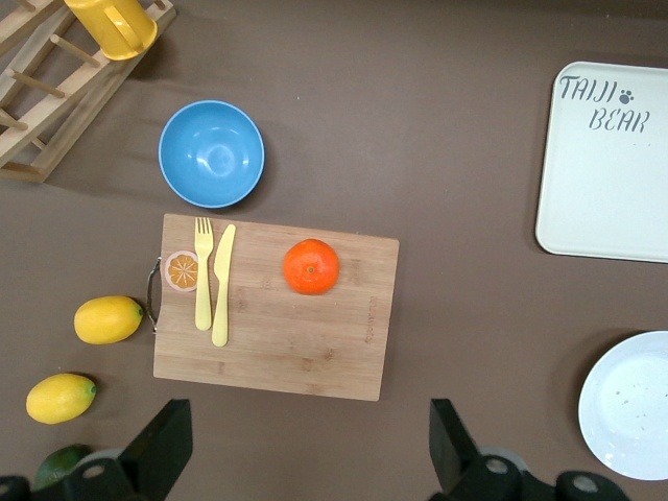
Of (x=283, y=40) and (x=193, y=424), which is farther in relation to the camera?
(x=193, y=424)

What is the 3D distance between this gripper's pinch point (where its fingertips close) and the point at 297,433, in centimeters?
48.3

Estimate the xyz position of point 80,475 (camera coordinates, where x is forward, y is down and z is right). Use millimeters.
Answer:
(102, 56, -65)

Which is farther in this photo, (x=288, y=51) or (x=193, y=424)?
(x=193, y=424)

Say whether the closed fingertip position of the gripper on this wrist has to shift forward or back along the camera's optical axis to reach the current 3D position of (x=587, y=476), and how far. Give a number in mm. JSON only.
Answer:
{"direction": "back", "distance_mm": 69}

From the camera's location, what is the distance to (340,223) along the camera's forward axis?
576 millimetres

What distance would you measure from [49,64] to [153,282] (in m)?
0.336

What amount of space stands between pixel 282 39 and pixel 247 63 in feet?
0.189

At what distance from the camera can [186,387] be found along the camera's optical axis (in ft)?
1.945

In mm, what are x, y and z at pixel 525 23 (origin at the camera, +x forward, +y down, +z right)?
(555, -321, 261)

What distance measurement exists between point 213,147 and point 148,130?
0.098m

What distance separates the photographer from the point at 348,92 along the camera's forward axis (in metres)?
0.561

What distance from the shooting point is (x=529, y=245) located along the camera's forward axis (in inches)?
22.83

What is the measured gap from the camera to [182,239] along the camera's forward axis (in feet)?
1.849

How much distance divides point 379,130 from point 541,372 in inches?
16.73

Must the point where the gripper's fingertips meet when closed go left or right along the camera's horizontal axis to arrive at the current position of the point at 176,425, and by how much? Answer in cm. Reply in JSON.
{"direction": "left", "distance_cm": 4.4}

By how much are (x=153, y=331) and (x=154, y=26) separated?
407 mm

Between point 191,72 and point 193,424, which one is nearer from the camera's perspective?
point 191,72

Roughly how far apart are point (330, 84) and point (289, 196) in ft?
0.544

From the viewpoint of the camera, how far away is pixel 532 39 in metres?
0.557

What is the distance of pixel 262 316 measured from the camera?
575mm

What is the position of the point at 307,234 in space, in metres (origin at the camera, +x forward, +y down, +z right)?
(0.567, -0.029, -0.042)

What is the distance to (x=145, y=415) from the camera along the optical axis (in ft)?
1.957

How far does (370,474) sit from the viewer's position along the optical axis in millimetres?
606

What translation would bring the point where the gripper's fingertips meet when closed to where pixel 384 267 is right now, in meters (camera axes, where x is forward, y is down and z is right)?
(0.405, -0.045, 0.077)
